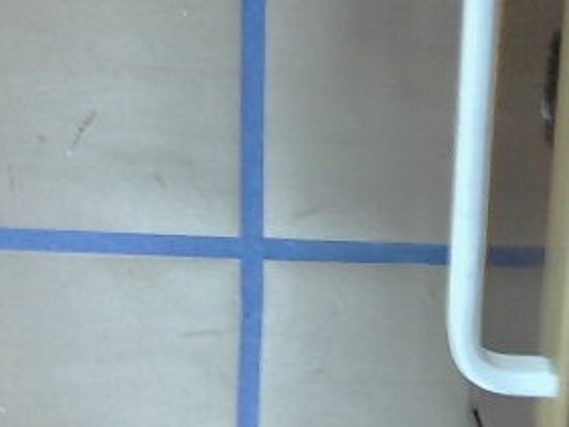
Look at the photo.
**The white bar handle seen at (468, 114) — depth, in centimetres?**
25.9

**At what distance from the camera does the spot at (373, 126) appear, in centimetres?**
40.3

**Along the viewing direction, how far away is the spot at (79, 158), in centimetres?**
41.2

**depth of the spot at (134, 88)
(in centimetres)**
40.3

